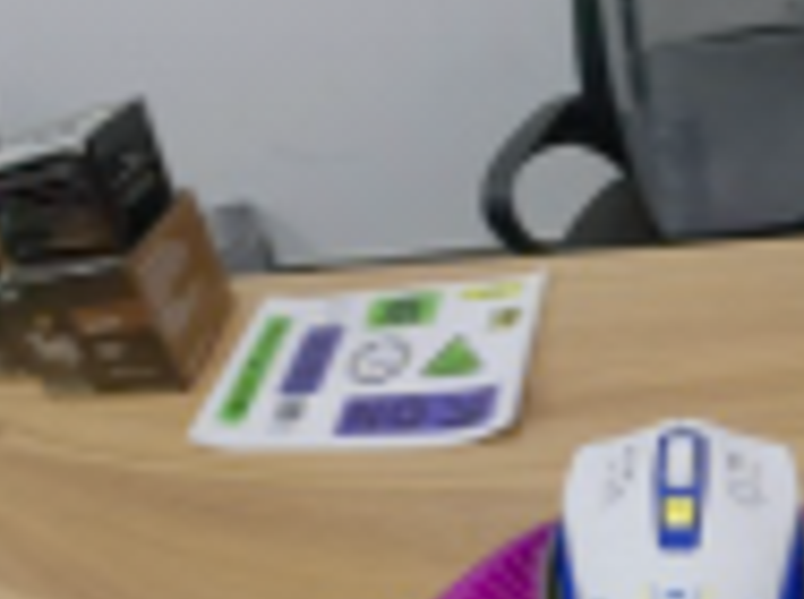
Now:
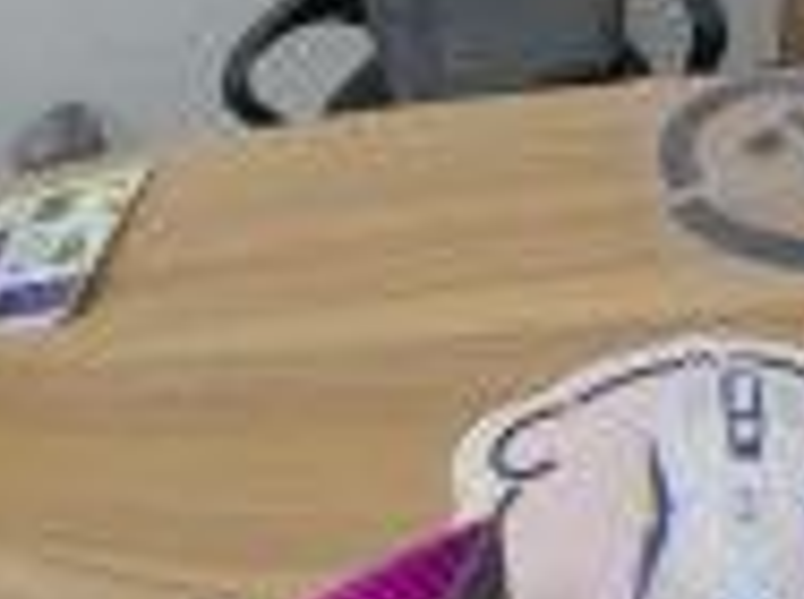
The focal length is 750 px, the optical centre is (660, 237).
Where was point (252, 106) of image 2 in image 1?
[509, 225]
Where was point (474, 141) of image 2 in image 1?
out of view
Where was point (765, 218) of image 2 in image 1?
out of view
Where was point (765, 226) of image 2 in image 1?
out of view
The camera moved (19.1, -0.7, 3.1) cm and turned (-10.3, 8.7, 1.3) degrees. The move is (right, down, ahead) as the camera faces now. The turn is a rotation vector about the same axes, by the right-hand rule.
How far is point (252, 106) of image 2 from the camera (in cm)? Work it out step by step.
In image 1: (509, 225)
Lens distortion: too large to triangulate
Estimated depth ≈ 83.3 cm
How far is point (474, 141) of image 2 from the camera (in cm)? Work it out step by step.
In image 1: out of view, so can't triangulate
Estimated depth ≈ 41.7 cm
